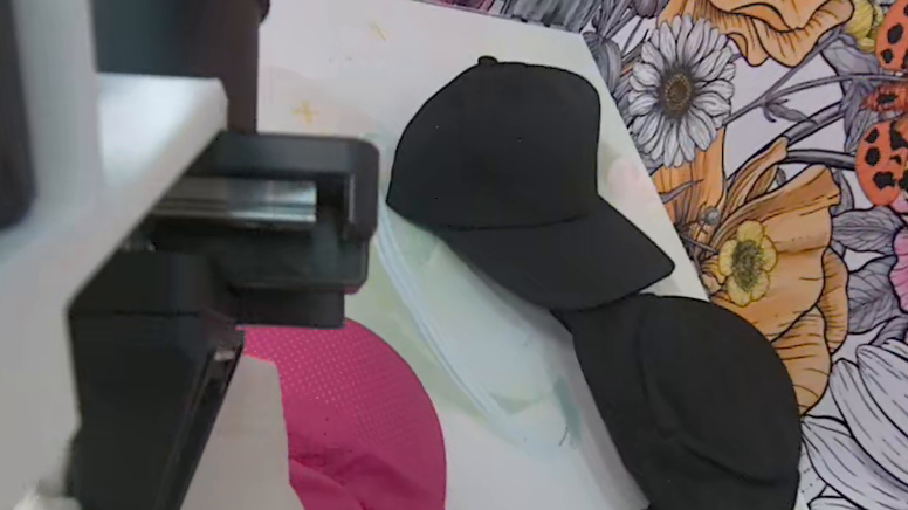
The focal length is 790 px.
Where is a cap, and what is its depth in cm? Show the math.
Pixel: (495, 171)
Endpoints: (461, 74), (562, 309)
Apparent size = √((562 − 461)² + (309 − 74)²) = 256 px
True size ≈ 17.5 cm
Distance = focal length × true size ÷ apparent size = 790 × 17.5 ÷ 256 = 54.0 cm
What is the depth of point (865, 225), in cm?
54.3
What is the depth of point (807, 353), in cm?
58.4
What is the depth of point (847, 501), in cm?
56.3
